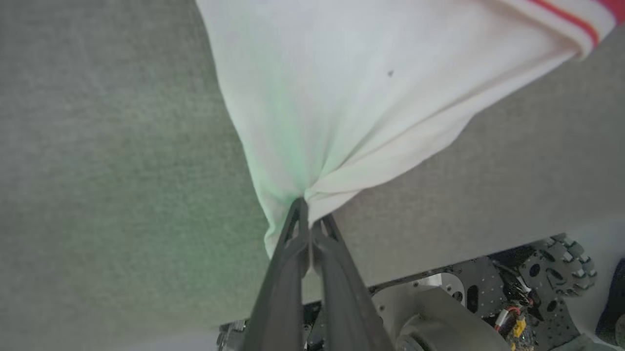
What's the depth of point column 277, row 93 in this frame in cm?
~8.8 cm.
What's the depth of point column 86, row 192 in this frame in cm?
~9.1 cm.
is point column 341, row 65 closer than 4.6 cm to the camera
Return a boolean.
False
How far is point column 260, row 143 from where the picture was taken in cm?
~9.2 cm.
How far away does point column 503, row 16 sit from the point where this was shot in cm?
~9.3 cm.
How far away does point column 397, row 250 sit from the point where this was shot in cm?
~12.0 cm.
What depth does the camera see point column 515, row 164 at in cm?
~11.4 cm.
